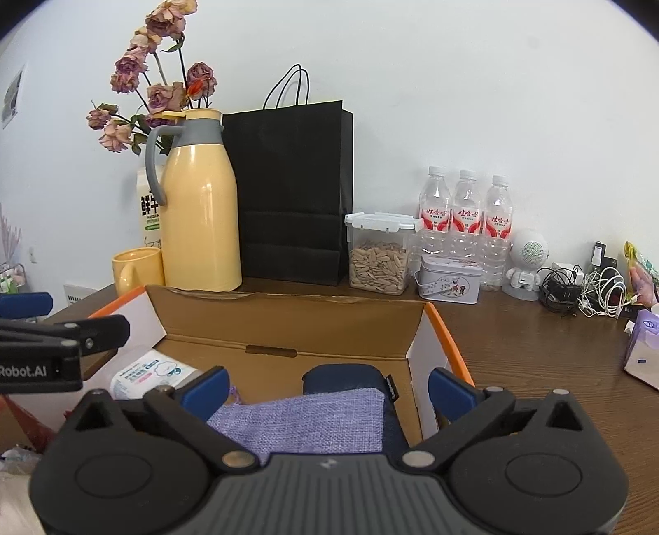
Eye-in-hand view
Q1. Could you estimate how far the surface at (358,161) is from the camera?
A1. 57.1 cm

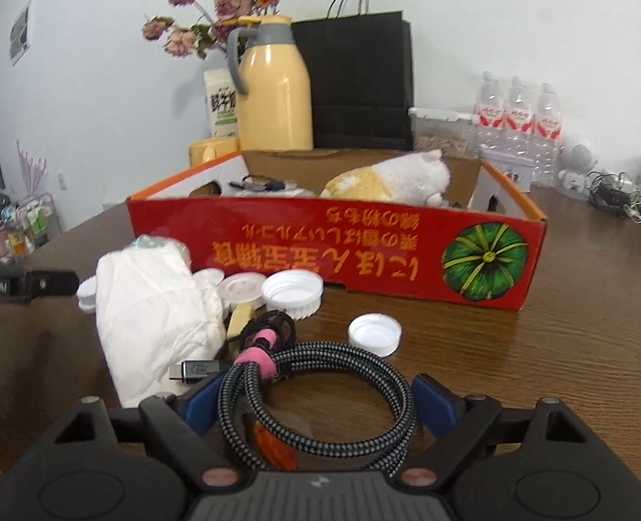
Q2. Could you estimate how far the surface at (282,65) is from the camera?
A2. 52.0 cm

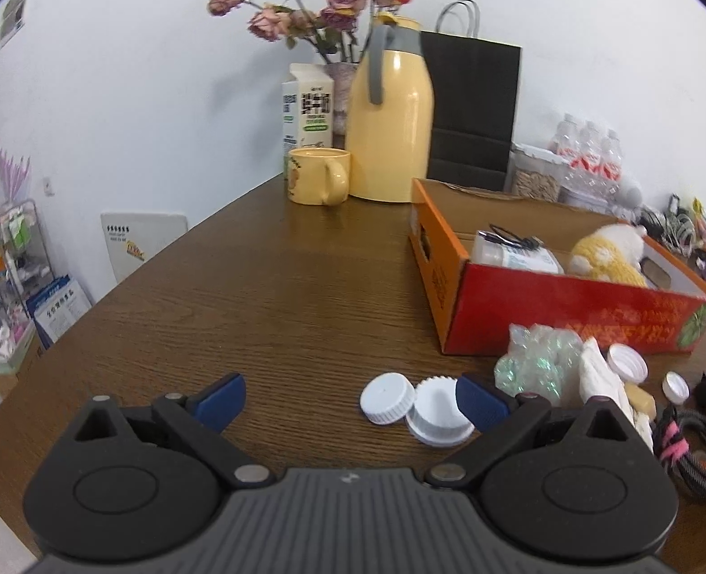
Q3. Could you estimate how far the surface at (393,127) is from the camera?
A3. 46.2 cm

